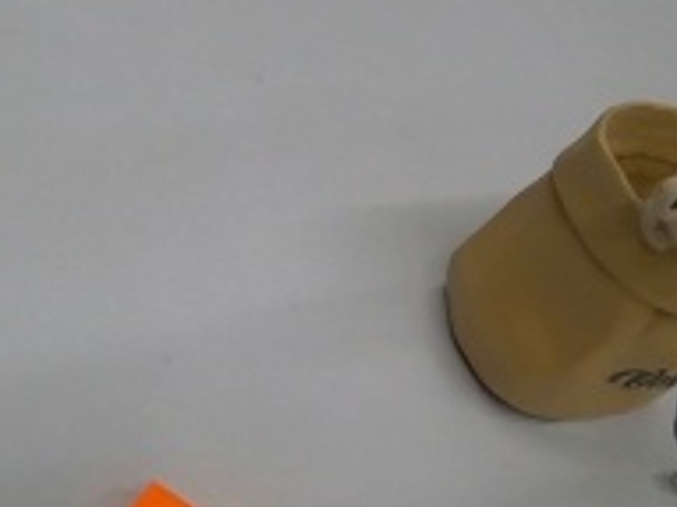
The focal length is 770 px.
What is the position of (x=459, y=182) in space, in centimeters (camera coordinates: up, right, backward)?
(2.8, 4.6, -31.1)

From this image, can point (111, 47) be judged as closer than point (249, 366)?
No

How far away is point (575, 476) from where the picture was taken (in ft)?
0.782

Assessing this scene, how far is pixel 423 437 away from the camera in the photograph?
0.741ft

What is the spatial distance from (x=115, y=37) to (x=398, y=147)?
0.389ft

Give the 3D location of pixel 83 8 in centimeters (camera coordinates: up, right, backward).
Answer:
(9.5, -10.0, -29.6)

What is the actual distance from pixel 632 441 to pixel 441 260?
0.086m

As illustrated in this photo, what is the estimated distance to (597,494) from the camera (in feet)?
0.777

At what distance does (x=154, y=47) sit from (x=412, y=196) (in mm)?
115

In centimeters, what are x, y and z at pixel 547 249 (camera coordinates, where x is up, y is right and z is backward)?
(0.1, 5.8, -22.1)

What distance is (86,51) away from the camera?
0.919ft

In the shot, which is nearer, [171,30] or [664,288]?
[664,288]

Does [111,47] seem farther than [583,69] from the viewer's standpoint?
No

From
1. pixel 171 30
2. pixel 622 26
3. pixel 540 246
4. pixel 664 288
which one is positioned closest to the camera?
pixel 664 288

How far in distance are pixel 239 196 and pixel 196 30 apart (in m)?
0.092

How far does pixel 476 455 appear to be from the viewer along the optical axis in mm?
229

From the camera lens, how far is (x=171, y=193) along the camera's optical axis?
250 millimetres

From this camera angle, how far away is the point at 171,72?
0.290 m

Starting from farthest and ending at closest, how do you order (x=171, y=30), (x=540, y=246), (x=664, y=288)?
(x=171, y=30), (x=540, y=246), (x=664, y=288)

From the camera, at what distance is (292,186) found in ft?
0.900

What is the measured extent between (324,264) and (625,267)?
94 millimetres

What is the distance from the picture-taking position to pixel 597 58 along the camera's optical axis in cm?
42.6

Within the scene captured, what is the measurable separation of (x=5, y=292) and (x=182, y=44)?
0.461 feet
